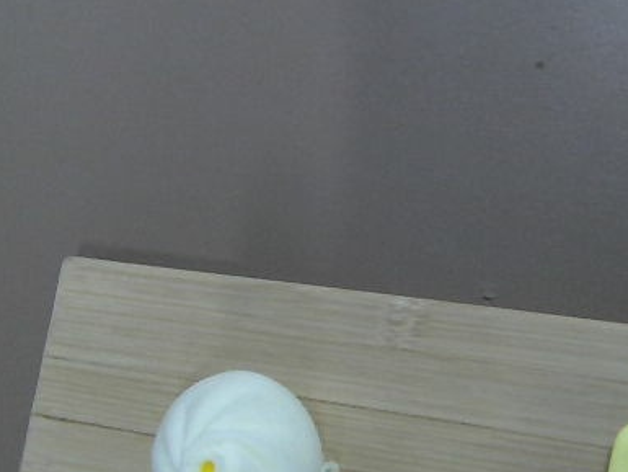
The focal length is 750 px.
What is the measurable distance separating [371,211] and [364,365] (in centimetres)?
6.4

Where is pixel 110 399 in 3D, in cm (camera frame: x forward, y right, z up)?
(30.1, -7.8, -6.3)

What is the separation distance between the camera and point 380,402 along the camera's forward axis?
0.27 metres

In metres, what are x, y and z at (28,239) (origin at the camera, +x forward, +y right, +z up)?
(0.344, -0.125, -0.001)

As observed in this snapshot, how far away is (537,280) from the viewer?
280 millimetres

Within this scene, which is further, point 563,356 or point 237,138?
point 237,138

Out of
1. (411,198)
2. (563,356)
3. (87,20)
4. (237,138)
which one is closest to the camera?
(563,356)

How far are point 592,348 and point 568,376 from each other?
1.3cm

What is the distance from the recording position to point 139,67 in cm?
34.4

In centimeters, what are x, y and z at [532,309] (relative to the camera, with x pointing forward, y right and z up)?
(27.9, 8.2, -2.8)

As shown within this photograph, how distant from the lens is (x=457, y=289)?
288 mm

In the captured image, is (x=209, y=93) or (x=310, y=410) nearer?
(x=310, y=410)

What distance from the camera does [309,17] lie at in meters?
0.33

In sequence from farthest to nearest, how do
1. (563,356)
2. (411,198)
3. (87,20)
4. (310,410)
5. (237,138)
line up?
(87,20), (237,138), (411,198), (310,410), (563,356)

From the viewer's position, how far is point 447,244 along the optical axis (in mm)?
292

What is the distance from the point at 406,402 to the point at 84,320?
13.4 cm

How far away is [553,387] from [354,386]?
7.1cm

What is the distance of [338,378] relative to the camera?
0.28 metres

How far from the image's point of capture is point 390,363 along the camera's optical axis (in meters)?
0.27

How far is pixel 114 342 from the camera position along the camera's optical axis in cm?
30.5

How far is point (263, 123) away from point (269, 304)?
3.19 inches

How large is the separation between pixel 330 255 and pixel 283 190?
3.5cm

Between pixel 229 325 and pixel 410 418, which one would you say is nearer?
pixel 410 418
